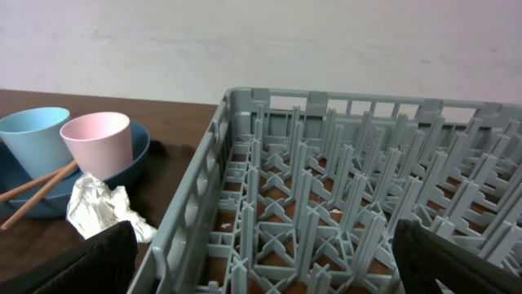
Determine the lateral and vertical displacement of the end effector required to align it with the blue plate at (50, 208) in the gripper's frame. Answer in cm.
22.4cm to the left and 10.7cm down.
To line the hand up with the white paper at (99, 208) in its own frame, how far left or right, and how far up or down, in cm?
16.6cm to the left and 10.1cm down.
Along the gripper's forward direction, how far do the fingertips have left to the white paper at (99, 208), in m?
0.148m.
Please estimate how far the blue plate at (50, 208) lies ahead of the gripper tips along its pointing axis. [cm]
15.4cm.
